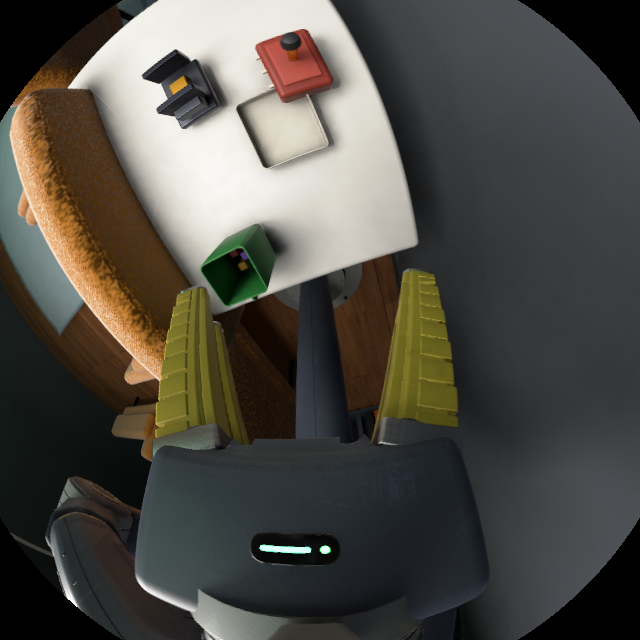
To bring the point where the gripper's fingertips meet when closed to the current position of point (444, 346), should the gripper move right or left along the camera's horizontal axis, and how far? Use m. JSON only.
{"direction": "right", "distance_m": 0.057}

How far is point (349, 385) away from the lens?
2023 millimetres

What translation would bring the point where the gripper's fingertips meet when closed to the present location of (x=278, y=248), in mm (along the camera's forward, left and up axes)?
(299, 76, 136)

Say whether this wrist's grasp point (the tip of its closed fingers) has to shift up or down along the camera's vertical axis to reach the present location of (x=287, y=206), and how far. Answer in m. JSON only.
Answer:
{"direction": "up", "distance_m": 0.204}

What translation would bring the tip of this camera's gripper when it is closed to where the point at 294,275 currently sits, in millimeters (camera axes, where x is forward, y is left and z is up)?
(342, 46, 86)

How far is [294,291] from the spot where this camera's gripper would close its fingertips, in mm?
1062

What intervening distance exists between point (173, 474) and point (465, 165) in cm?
56.9

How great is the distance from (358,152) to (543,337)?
472 mm

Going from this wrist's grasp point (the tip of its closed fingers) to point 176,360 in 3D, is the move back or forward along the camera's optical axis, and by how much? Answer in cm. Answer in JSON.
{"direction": "back", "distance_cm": 6.7}

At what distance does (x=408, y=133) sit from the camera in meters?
0.47

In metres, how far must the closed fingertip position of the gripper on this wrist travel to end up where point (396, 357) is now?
0.08

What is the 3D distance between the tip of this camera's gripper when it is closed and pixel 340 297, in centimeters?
121.1

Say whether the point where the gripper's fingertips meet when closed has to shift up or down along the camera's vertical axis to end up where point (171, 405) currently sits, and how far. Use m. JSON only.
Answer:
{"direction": "down", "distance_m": 0.041}

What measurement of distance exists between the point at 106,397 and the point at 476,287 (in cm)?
442.9

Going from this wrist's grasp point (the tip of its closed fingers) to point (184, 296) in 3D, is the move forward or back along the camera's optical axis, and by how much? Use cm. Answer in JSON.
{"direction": "back", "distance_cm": 2.6}

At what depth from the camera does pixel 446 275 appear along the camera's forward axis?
2.184 ft

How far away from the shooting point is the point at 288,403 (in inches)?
50.83

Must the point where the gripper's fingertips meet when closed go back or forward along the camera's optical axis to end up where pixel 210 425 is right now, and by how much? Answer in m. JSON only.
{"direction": "back", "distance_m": 0.090}

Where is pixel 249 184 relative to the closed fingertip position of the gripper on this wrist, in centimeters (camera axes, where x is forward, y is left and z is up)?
(21.0, 12.1, 24.1)

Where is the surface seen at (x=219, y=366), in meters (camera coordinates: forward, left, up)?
(0.117, 0.057, -0.026)
